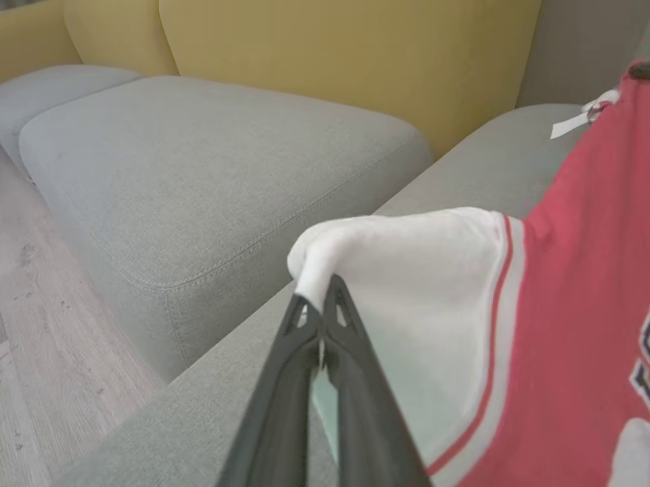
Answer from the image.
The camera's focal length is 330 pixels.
distance camera the surface at (462, 21)
A rough figure will do.
0.54 m.

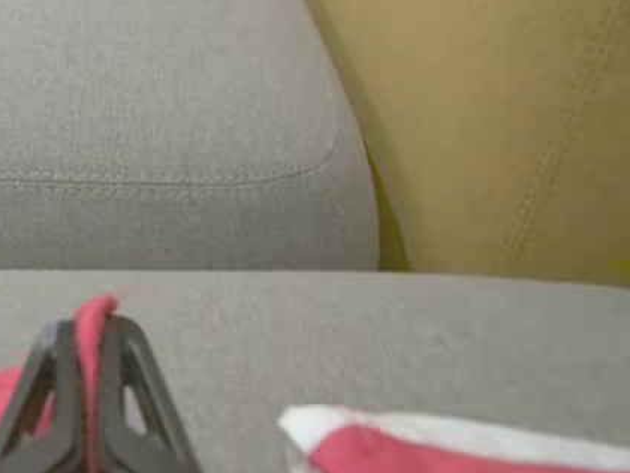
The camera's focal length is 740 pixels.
distance camera the surface at (606, 451)
A rough figure will do.
0.18 m.

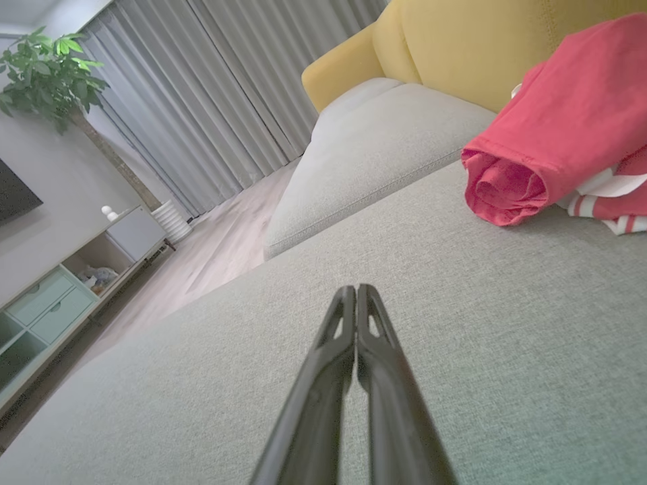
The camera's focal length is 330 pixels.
distance camera the surface at (457, 278)
A rough figure will do.
0.22 m.

